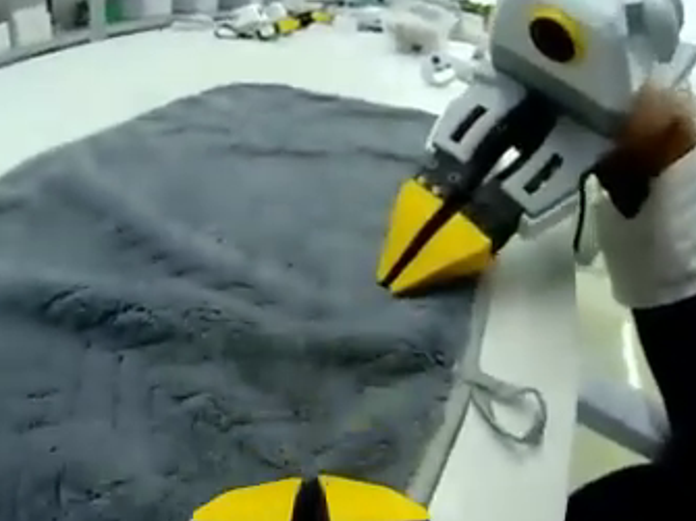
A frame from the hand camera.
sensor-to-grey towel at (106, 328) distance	15 centimetres
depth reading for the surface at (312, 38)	104 centimetres
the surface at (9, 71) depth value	70 centimetres
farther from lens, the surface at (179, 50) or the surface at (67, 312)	The surface at (179, 50)
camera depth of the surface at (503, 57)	19 centimetres
